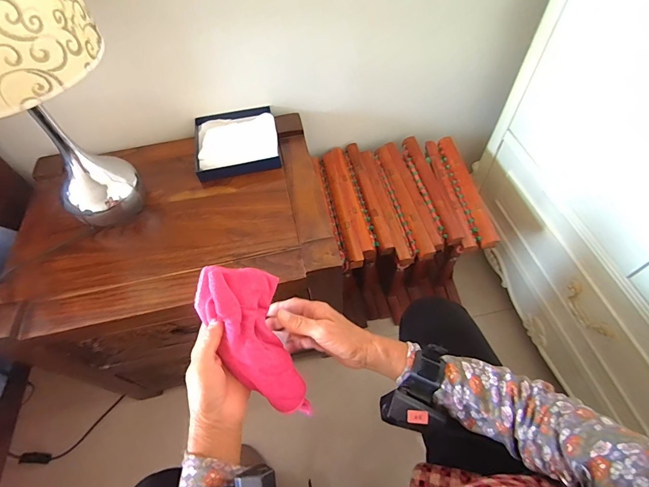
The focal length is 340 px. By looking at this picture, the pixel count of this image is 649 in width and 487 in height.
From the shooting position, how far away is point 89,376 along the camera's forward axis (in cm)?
70.4

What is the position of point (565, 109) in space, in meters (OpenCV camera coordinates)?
(0.432, -0.241, 0.612)

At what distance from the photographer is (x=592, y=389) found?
70.6 cm

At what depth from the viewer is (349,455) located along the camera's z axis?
1.37 meters

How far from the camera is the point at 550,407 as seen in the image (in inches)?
13.54

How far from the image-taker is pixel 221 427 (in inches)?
13.47

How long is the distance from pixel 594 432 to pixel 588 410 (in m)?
0.04

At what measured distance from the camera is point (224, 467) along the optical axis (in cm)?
32.9

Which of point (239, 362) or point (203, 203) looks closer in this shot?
point (239, 362)

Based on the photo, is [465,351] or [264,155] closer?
[465,351]

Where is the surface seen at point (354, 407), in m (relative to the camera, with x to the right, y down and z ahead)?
(0.127, 0.689, 1.433)

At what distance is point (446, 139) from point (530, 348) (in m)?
0.58

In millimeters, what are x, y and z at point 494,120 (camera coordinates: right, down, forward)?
(418, -303, 840)

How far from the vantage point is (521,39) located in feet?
2.29

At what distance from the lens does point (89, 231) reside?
1.994ft

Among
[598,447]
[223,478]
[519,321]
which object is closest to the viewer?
[598,447]

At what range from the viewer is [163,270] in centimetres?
55.0

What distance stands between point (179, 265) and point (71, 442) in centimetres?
74.5

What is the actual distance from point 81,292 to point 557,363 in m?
0.98

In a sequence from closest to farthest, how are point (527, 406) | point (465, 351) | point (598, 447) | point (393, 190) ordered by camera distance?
point (598, 447) < point (527, 406) < point (465, 351) < point (393, 190)

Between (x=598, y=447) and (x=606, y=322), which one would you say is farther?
(x=606, y=322)

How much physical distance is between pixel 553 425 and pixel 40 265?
746 millimetres

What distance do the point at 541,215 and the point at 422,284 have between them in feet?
1.47
